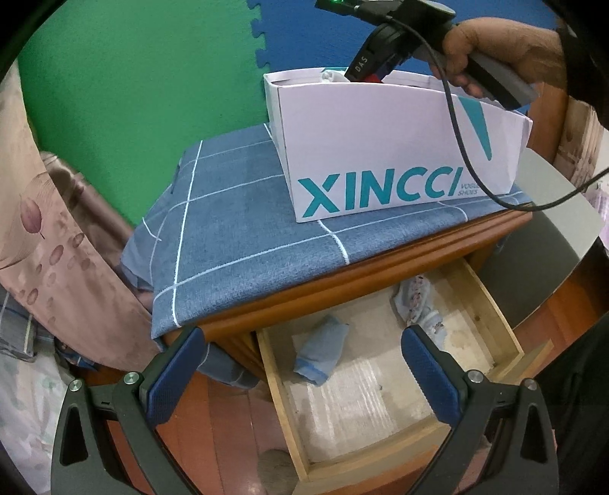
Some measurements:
Is it the spot at (201, 221) or the spot at (337, 115) that's farther from the camera? the spot at (201, 221)
Point to the open drawer, then give the depth in millimeters. (385, 366), 318 millimetres
Work out how far the spot at (189, 264) is from the spot at (464, 166). Answer in millimeters. Roughly is fine. 268 millimetres
